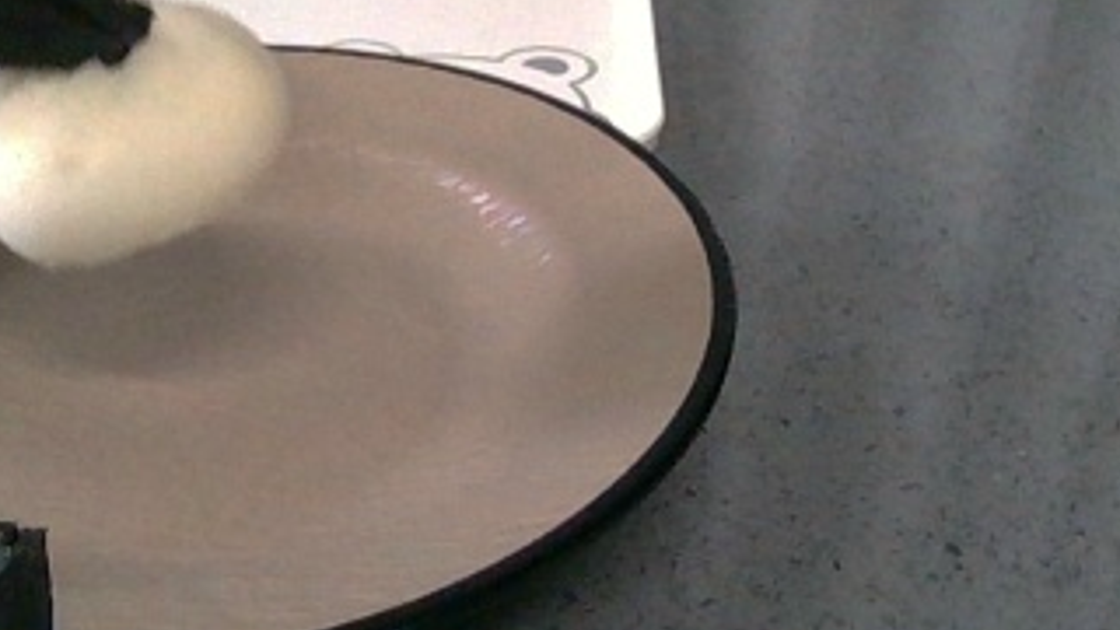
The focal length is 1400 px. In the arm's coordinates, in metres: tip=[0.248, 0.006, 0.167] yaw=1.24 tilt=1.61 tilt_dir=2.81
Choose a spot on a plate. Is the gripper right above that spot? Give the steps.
Plate: pixel (400, 418)
Spot straight below the gripper: below the image
Gap right in the image ≈ -0.025 m
Gap up in the image ≈ 0.162 m
Image right, in the arm's axes = (cos(yaw), sin(yaw)) = (cos(1.24), sin(1.24)) = (0.325, 0.946)
Image up, in the arm's axes = (-sin(yaw), cos(yaw)) = (-0.946, 0.325)
Move = gap right × image right + gap up × image up = -0.025 × (0.325, 0.946) + 0.162 × (-0.946, 0.325) = (-0.161, 0.029) m
Goal = tip + move = (0.248, 0.006) + (-0.161, 0.029) = (0.087, 0.035) m
Distance to move = √((-0.161)² + 0.029²) = 0.164 m
Lined up (within 0.02 m)? 0.164 ≥ 0.02, so no
